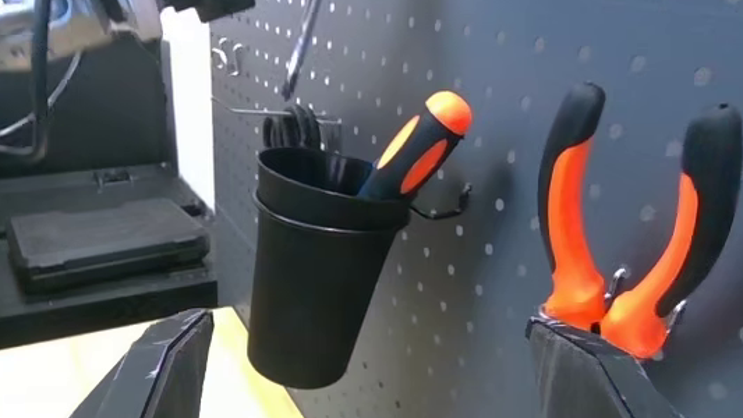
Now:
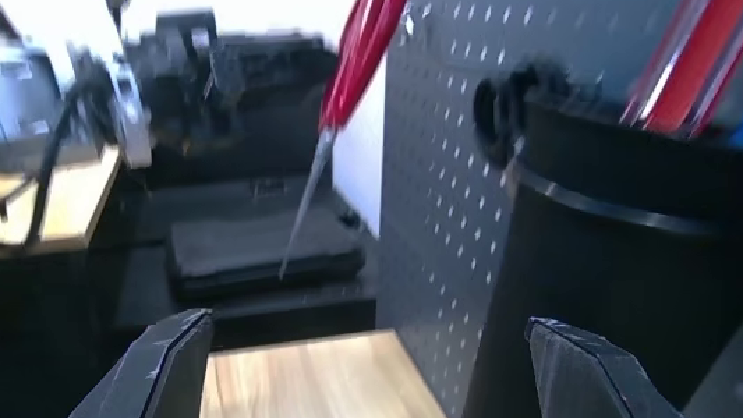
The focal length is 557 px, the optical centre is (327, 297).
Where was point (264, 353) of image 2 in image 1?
[115, 335]
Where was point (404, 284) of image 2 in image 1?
[236, 267]
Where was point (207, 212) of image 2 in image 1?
[49, 203]
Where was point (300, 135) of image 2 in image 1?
[143, 128]
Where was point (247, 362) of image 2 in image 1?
[101, 341]
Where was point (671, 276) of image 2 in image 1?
[329, 254]
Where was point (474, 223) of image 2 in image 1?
hidden
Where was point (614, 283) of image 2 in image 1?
[304, 258]
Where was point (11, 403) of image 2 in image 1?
out of view
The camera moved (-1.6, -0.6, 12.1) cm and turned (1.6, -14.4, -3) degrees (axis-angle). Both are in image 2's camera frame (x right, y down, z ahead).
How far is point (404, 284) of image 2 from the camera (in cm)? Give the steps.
In image 1: (236, 267)
Lens distortion: small
Corrected for the turn = (236, 267) rotated by (-1.6, 14.4, 3) degrees = (378, 282)
Shift in x = 378 - 404 = -26 px
Pixels from centre = 378 - 327 = 51 px
Depth = (focal length · move right - pixels from centre · move ahead) / shift = (557 · (-1.6) - 51 · 12.1) / (-26) = (-891.2 - 617.1) / (-26) = -1508.3 / (-26) = 58.0 cm
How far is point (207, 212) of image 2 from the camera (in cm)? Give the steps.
In image 1: (49, 203)
Lens distortion: small
Corrected for the turn = (49, 203) rotated by (-1.6, 14.4, 3) degrees = (212, 217)
Shift in x = 212 - 207 = 5 px, too small to triangulate
Depth by eye ≈ 129.4 cm
